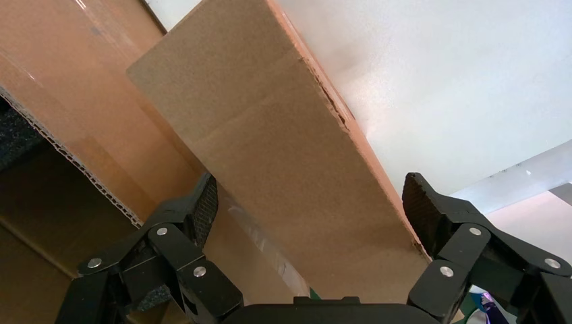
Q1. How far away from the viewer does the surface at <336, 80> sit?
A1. ~34.4 centimetres

